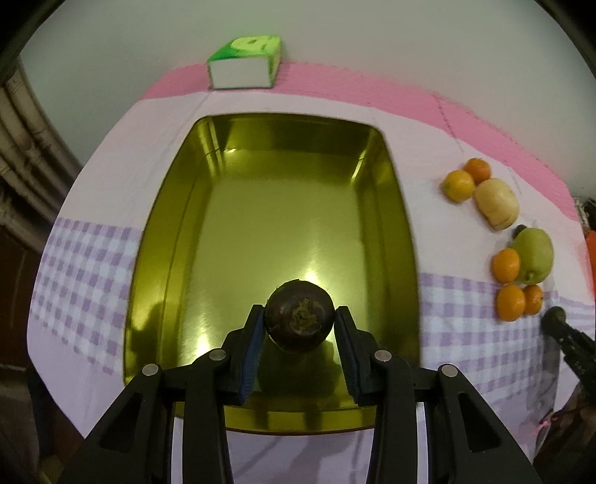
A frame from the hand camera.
How wide is the dark brown round fruit at (298, 309) where the fingers would close on it? No need to be exact. Answer in a sentence. The width across the dark brown round fruit at (298, 309) works out to 37 millimeters.
Checking: how far is the dark brown round fruit at (298, 309) from my camera right now? No need to be exact. Answer in a sentence. The camera's distance to the dark brown round fruit at (298, 309) comes out to 107 millimeters.
